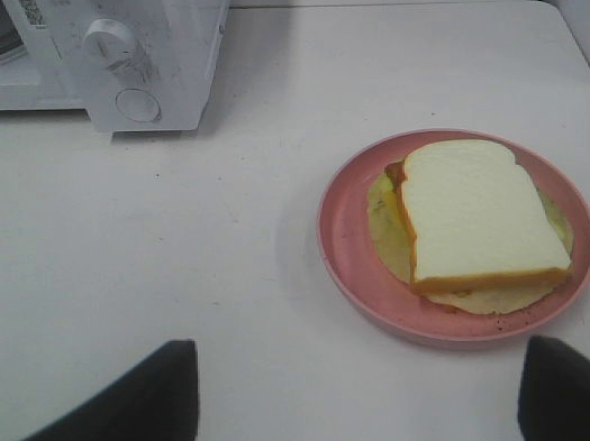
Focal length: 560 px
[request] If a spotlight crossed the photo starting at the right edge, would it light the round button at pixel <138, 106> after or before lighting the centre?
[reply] After
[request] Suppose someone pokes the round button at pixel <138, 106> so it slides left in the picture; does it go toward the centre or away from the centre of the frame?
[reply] Away from the centre
